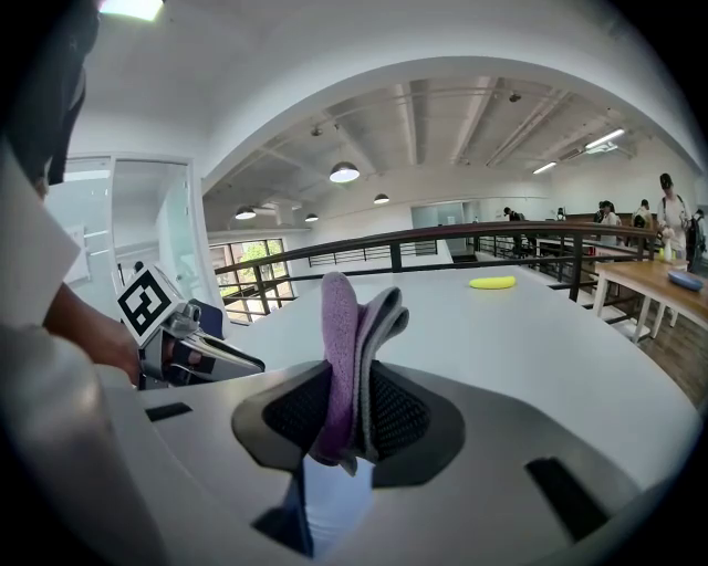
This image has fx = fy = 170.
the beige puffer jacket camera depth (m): No beige puffer jacket in this image
straight-line distance the surface at <247, 177> to the surface at <316, 208> (m): 3.4
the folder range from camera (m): Not visible
the cloth camera depth (m): 0.1
the surface at <295, 184> depth estimate (m): 5.3
